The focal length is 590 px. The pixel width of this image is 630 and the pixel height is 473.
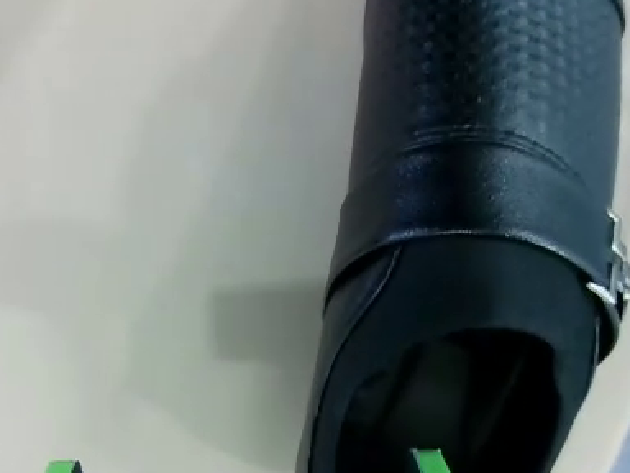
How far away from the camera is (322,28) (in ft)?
0.649

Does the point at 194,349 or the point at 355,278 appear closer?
the point at 355,278

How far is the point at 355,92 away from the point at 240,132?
1.67 inches

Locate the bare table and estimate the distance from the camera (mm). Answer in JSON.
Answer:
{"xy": [40, 142], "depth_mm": 210}

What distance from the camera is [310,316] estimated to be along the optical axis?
0.222 metres

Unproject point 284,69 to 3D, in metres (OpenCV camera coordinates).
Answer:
(-0.009, -0.058, 0.202)

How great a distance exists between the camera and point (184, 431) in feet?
0.775

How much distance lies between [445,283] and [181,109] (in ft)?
0.420

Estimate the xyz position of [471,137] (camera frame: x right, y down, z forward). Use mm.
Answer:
(35, -22, 128)

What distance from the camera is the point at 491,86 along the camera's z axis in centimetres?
13.2

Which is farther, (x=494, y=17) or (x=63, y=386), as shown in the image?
(x=63, y=386)

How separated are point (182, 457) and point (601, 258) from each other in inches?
7.45

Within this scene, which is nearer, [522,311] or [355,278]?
[522,311]

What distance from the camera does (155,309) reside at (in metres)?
0.224

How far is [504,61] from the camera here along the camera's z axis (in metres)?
0.133

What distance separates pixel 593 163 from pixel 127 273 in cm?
16.8

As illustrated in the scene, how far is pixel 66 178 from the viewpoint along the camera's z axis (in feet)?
0.700

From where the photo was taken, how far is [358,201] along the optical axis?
14.2 cm
